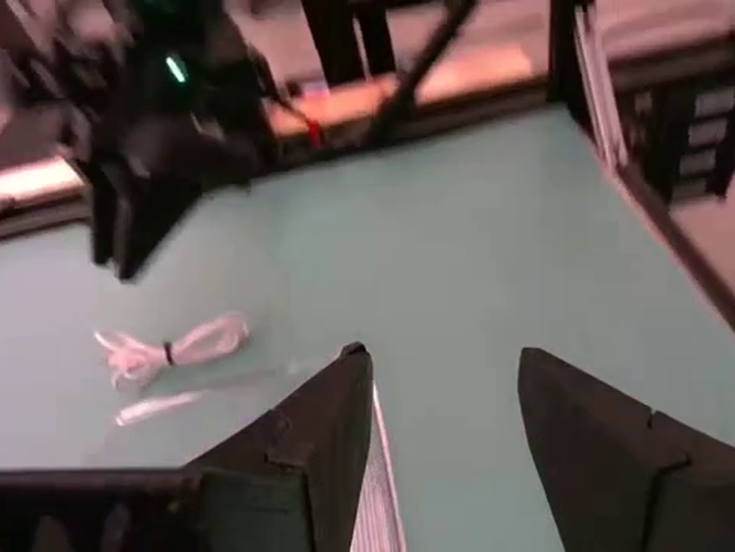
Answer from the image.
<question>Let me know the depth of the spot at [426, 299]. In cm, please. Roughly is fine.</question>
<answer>41cm, roughly.</answer>
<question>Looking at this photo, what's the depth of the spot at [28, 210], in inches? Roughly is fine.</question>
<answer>Close to 25in.</answer>
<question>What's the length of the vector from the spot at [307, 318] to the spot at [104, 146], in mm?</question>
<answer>The distance is about 195mm.</answer>
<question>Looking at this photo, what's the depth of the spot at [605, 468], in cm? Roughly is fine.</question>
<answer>Roughly 7cm.</answer>
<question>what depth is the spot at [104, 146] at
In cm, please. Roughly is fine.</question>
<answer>31cm from the camera.</answer>
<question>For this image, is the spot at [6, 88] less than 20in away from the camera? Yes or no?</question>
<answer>Yes</answer>
